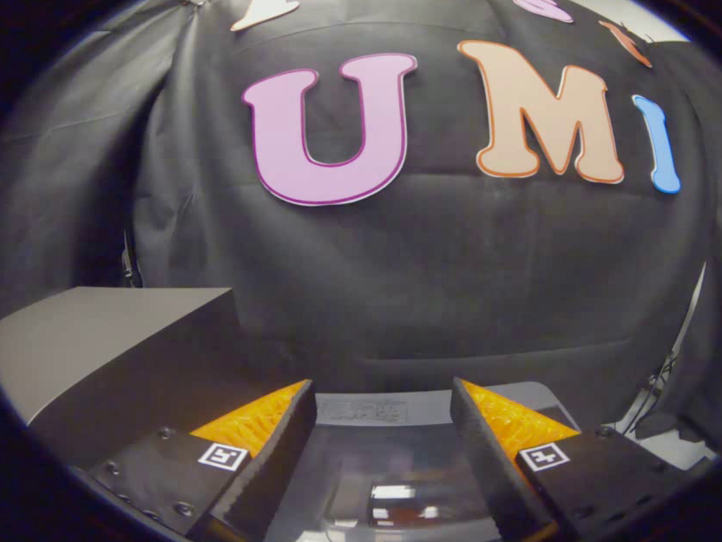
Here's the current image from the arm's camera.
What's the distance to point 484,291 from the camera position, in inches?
About 17.8 inches.
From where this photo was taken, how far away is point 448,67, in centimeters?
About 32.1 centimeters.
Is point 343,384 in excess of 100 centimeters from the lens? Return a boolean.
False
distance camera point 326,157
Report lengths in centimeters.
About 42.9 centimeters.
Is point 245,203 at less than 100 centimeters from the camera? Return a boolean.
True
